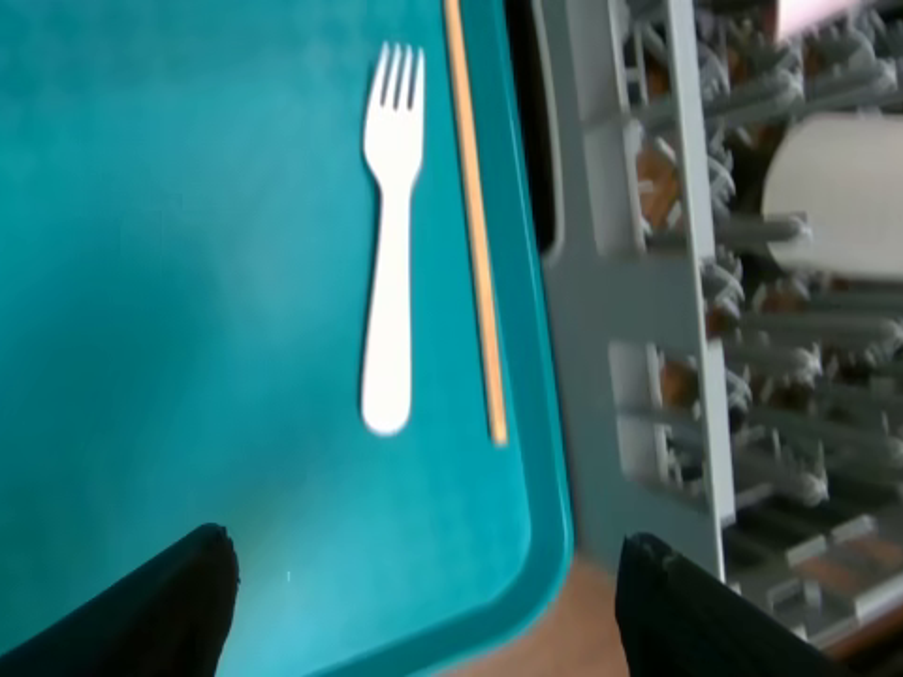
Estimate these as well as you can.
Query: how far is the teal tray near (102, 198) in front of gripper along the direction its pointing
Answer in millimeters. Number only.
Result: 155
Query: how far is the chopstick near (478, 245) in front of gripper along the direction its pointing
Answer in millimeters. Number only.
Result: 197
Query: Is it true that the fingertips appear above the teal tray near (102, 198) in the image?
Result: no
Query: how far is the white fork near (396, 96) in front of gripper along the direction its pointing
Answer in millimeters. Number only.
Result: 207
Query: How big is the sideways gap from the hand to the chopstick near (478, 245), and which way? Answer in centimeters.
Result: 2.3 right
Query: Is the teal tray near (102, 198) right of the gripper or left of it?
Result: left
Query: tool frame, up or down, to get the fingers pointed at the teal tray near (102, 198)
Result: up
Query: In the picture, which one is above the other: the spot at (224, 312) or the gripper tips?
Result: the spot at (224, 312)
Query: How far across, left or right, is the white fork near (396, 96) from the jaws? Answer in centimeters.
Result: 1.3 left
